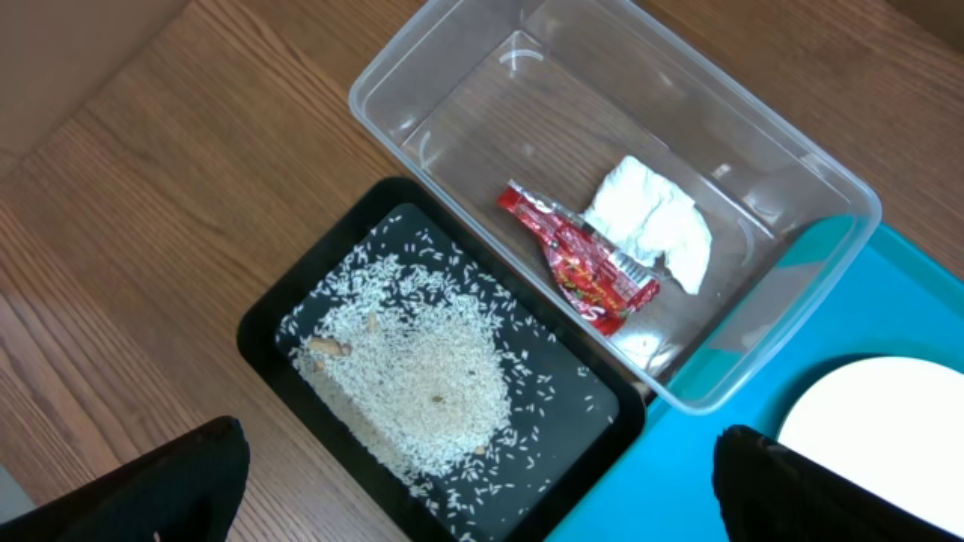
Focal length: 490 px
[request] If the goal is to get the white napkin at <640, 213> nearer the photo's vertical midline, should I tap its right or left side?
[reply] right
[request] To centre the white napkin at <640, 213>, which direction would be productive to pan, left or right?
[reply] right
